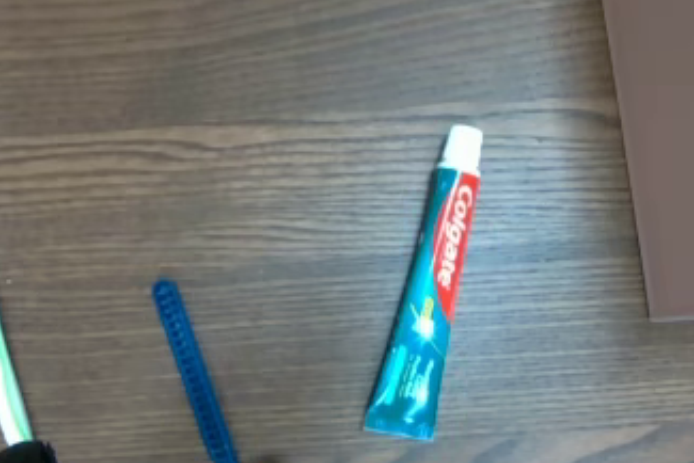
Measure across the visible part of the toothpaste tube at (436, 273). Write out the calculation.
Actual size ~ 14.5 cm
Edge pixels: (397, 434), (473, 128)
Apparent size = sqrt((473 - 397)**2 + (434 - 128)**2) = 315 px
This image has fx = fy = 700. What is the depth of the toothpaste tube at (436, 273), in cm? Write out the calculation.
Distance = focal length * actual size / apparent size = 700 * 14.5 / 315 = 32.2 cm
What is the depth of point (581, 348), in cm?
33.2
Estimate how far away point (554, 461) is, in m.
0.323
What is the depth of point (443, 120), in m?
0.347
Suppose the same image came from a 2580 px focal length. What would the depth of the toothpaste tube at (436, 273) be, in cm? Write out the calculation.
Distance = focal length * actual size / apparent size = 2580 * 14.5 / 315 = 118.8 cm
